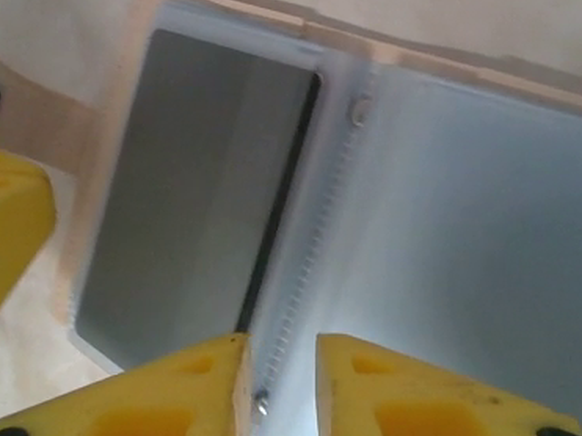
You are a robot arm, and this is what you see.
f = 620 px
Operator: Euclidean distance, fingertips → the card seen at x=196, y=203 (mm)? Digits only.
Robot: 64
